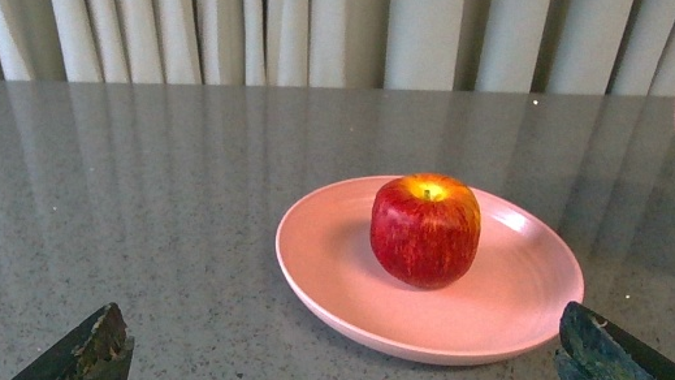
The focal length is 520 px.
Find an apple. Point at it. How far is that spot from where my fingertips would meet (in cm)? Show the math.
Where the fingertips would meet: at (332, 310), depth ~ 10.2 cm
Apple: at (427, 229), depth ~ 30.1 cm
Ahead = object depth - fingertip depth = 30.1 - 10.2 = 19.9 cm
Right of the fingertips ~ 7.2 cm
Down from the fingertips ~ -0.5 cm
Straight-line distance = sqrt(ahead**2 + right**2 + down**2) = sqrt(19.9**2 + 7.2**2 + (-0.5)**2) = 21.2 cm
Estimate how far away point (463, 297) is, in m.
0.333
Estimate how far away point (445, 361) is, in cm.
26.6
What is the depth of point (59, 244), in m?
0.385
